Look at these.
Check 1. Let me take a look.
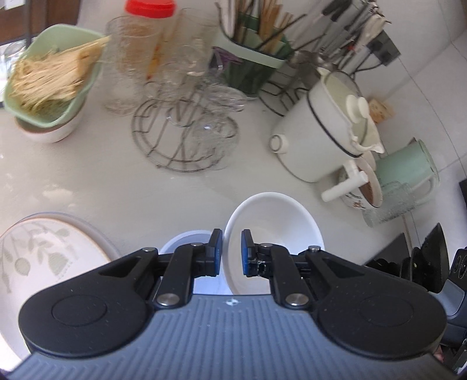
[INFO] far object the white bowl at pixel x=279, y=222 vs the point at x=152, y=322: the white bowl at pixel x=279, y=222
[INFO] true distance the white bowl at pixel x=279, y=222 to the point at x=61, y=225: 235 millimetres
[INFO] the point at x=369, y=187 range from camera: 533 millimetres
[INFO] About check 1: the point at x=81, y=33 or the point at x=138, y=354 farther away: the point at x=81, y=33
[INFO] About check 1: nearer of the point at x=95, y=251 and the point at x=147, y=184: the point at x=95, y=251
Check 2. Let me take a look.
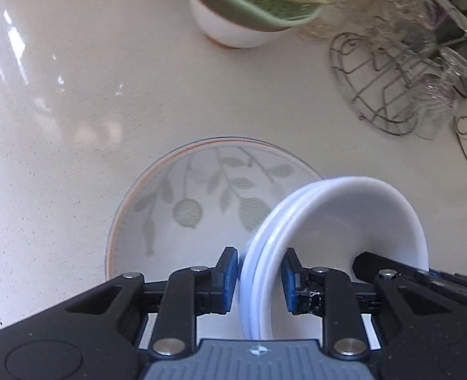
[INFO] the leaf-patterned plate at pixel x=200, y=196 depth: 226 millimetres
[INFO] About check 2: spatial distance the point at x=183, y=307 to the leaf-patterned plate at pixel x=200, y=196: 150 millimetres
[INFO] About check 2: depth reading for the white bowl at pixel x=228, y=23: 239 millimetres
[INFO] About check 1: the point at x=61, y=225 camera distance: 182 millimetres
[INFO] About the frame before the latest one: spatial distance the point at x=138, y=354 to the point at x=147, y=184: 289 millimetres
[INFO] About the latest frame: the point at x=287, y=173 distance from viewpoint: 239 millimetres
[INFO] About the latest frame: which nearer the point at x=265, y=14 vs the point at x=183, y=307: the point at x=183, y=307
